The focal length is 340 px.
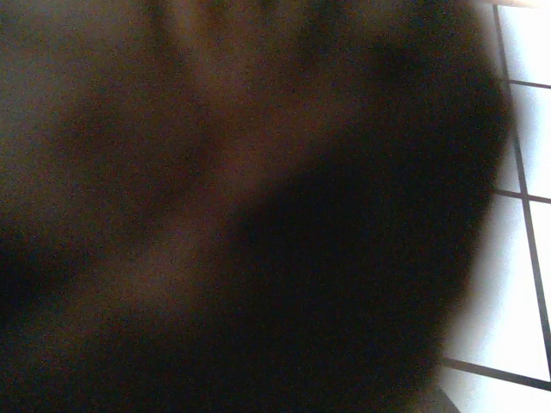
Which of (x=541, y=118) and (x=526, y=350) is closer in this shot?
(x=526, y=350)

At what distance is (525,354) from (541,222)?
76 mm

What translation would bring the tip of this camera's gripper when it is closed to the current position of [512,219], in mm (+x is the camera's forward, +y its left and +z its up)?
(94, -130, 29)

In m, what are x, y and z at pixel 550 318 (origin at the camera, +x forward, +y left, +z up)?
(0.161, -0.132, -0.052)

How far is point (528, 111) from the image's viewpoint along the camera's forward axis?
0.747ft

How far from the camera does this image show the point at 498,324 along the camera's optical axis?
0.524ft

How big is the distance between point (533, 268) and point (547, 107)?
4.95 inches

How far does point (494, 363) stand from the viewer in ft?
0.497

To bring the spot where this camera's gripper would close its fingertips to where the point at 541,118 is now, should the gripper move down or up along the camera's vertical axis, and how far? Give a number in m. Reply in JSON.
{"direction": "up", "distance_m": 0.096}

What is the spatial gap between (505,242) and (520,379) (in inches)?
2.67

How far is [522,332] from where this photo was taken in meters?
0.158

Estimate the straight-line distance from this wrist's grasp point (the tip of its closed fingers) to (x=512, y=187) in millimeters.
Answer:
179

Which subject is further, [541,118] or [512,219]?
[541,118]

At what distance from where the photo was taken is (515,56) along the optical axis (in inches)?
10.05

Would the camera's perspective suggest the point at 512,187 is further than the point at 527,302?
Yes

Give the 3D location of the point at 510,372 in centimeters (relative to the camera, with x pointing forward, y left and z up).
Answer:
(15.0, -10.5, -7.2)

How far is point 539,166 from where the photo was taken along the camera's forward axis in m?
0.205

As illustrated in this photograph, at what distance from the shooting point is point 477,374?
0.149 meters

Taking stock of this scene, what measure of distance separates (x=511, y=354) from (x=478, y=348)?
0.015m

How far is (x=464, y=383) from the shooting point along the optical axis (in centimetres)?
14.8

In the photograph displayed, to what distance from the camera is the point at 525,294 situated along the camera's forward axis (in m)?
0.167

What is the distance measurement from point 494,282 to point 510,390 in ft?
0.159

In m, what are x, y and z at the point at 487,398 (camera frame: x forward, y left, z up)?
(0.145, -0.091, -0.081)

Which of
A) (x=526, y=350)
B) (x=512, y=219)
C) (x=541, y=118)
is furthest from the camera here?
(x=541, y=118)

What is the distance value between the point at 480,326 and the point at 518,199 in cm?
8.3

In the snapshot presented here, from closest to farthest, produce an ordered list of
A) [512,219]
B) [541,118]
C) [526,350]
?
1. [526,350]
2. [512,219]
3. [541,118]
